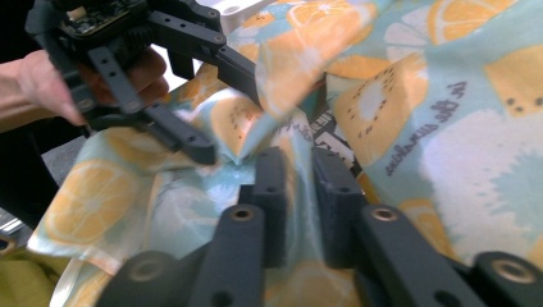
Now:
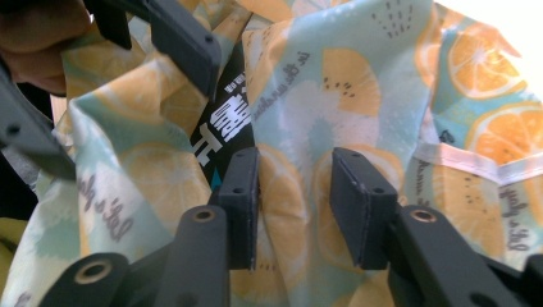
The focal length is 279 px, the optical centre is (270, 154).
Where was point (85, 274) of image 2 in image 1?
on the gripper
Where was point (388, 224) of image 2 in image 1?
on the gripper
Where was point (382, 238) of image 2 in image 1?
on the gripper
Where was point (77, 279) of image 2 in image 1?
on the gripper
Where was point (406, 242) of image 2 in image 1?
on the gripper
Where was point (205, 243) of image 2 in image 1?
on the gripper
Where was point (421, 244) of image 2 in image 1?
on the gripper
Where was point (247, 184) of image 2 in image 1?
on the gripper
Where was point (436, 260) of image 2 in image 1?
on the gripper
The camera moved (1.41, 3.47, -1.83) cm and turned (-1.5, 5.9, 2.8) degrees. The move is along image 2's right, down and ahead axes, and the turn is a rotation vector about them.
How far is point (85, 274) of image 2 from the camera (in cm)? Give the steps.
Same point in image 1: it moves with the camera, so can't triangulate
Depth by eye ≈ 5.5 cm
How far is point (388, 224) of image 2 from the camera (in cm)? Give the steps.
Same point in image 1: it moves with the camera, so can't triangulate
Depth by eye ≈ 7.3 cm
